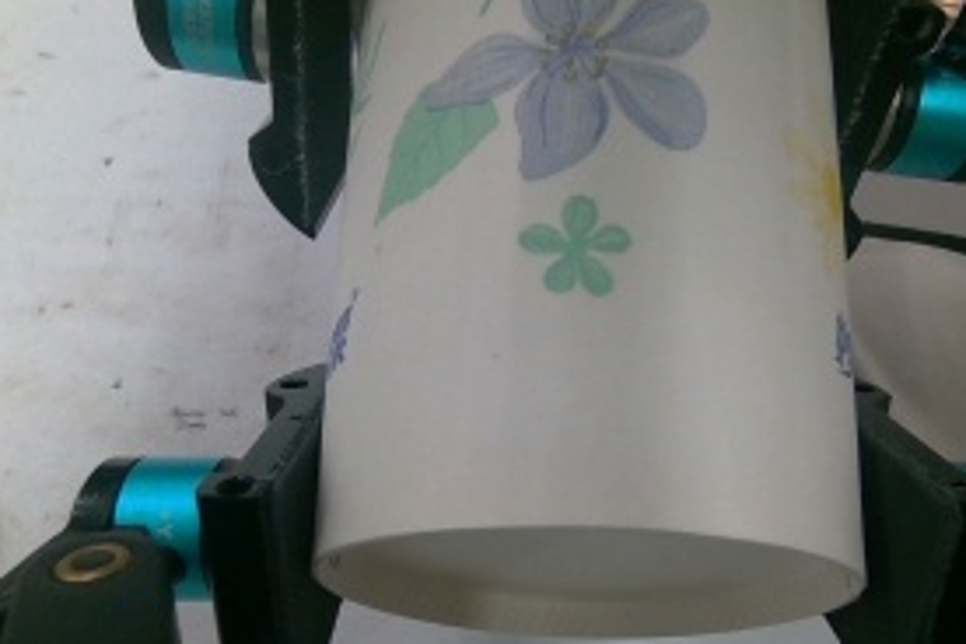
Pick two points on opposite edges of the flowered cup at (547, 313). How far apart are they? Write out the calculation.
Actual size ≈ 4.6 cm
Edge pixels: (337, 313), (845, 313)
Apparent size = 845 - 337 = 508 px
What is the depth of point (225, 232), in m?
0.207
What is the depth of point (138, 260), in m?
0.202
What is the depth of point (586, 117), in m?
0.061
